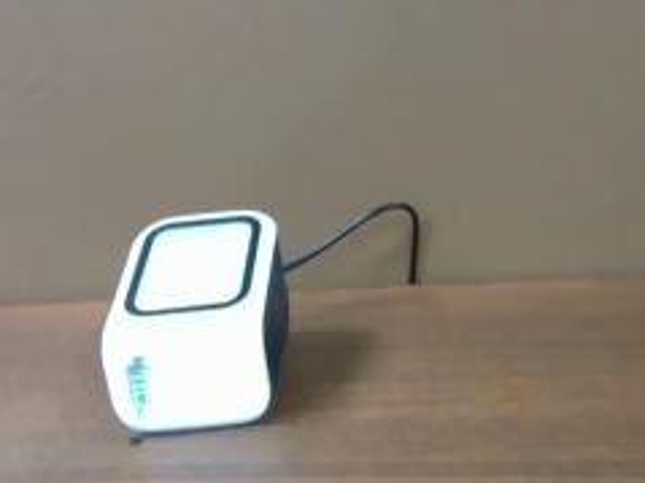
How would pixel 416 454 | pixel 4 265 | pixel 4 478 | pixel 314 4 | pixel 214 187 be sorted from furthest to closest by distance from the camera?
pixel 4 265, pixel 214 187, pixel 314 4, pixel 4 478, pixel 416 454

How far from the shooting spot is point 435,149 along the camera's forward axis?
0.60 meters

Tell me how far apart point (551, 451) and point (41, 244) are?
0.45 metres

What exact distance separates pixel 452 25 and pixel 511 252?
0.16 metres

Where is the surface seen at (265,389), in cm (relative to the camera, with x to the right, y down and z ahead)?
(-2.9, 8.2, 49.5)

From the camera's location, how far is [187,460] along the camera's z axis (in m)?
0.48

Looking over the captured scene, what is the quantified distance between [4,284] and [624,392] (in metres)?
0.50

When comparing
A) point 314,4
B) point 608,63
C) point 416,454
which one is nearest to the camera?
point 416,454

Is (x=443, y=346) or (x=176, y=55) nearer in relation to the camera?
(x=443, y=346)

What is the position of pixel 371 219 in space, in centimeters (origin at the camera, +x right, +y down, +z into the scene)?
(3.7, -1.5, 63.5)

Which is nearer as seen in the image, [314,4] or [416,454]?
[416,454]

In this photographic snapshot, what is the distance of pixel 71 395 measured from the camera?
579 millimetres

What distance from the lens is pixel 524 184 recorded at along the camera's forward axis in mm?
594

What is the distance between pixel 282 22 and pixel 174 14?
7.3 cm

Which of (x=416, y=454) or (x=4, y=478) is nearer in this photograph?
(x=416, y=454)

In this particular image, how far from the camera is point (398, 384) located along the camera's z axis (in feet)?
1.69

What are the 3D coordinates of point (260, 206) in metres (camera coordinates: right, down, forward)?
(-0.041, -0.024, 0.655)

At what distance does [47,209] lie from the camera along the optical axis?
70.4 cm

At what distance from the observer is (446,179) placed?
1.994ft

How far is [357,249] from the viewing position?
0.65 metres

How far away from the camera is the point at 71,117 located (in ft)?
2.20

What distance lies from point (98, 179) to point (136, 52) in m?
0.10

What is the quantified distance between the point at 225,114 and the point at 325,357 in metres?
0.19
